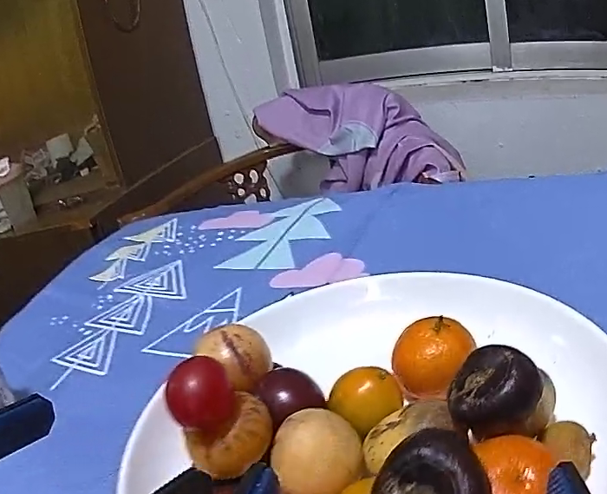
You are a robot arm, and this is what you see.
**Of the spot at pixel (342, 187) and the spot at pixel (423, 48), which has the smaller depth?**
The spot at pixel (342, 187)

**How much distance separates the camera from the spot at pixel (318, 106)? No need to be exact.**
113 centimeters

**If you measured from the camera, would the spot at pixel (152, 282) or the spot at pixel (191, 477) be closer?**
The spot at pixel (191, 477)

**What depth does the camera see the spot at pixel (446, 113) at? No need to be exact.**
129 centimeters

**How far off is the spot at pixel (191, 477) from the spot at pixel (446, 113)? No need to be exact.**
127 centimeters

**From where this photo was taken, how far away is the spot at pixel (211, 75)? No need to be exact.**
146 centimeters

